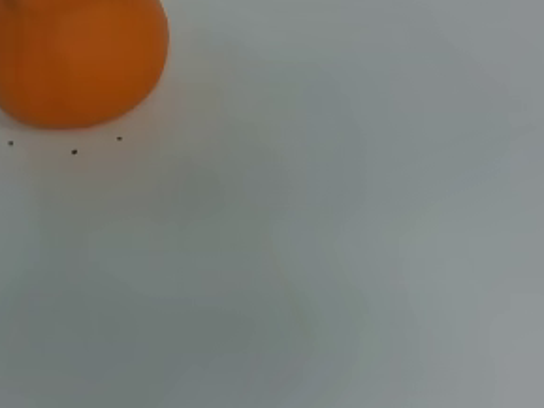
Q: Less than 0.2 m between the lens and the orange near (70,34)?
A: Nope.
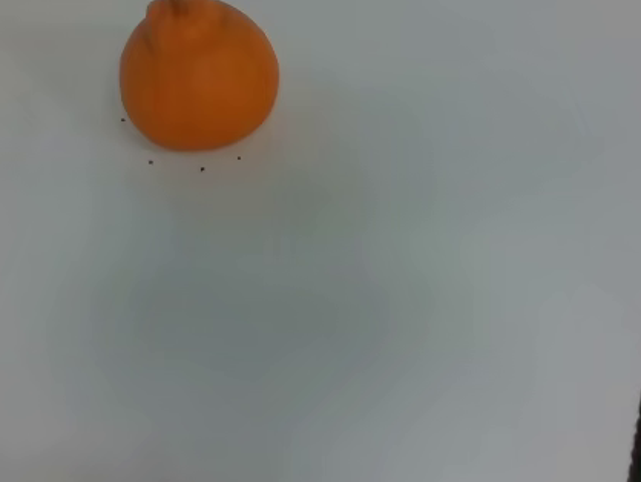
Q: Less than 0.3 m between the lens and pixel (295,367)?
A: Nope.
